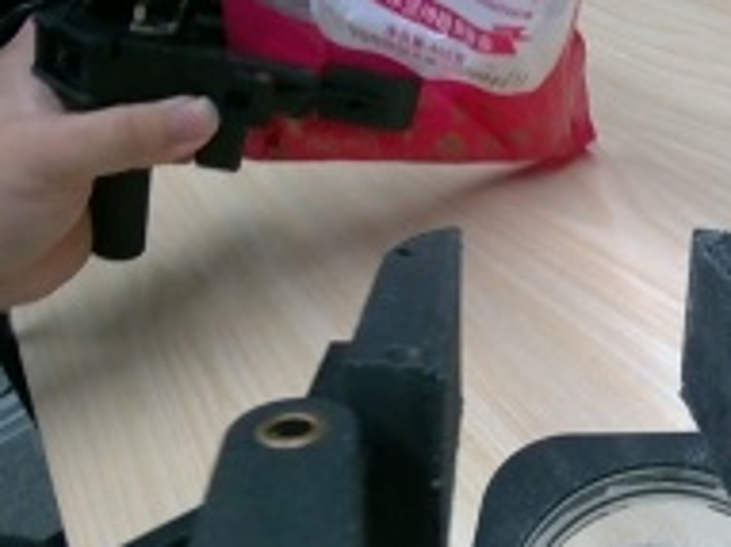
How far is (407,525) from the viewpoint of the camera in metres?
0.078

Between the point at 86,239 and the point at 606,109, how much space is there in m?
0.247

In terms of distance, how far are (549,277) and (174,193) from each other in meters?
0.239

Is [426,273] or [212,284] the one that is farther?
[212,284]

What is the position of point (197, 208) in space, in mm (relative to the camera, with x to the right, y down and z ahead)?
(-87, -35, 464)

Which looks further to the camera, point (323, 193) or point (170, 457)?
point (323, 193)

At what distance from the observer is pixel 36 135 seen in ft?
1.003

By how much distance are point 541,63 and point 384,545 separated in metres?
0.269

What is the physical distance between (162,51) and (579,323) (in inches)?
6.97

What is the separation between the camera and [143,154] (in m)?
0.307

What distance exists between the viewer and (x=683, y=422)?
25.9cm

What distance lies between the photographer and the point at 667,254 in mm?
317

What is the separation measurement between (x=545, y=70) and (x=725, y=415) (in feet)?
0.848

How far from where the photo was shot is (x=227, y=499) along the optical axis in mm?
63

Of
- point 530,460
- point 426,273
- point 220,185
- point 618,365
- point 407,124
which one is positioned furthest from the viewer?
point 220,185

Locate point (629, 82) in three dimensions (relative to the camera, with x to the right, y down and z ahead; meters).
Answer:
(0.138, -0.100, 0.417)

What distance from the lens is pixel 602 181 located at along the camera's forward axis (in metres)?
0.364

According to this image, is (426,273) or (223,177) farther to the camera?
(223,177)

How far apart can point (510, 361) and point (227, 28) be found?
0.160 meters

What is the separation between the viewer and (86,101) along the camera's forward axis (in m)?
0.305

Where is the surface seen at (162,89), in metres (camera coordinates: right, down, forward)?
(-0.069, -0.065, 0.304)

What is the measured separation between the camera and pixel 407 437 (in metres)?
0.075

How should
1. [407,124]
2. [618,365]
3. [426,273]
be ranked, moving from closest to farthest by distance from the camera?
1. [426,273]
2. [618,365]
3. [407,124]
